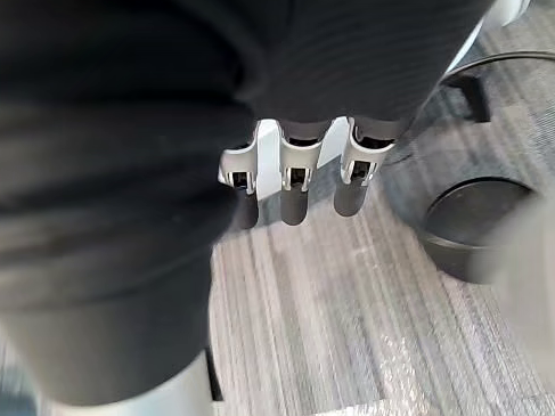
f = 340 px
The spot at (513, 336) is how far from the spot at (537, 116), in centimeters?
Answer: 35.1 cm
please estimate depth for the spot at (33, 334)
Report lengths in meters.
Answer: 0.055 m
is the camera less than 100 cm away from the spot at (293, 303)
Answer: yes
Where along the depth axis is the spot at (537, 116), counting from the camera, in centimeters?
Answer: 57.7 cm
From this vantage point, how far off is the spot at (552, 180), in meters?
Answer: 0.536 m
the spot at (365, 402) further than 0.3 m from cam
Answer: yes
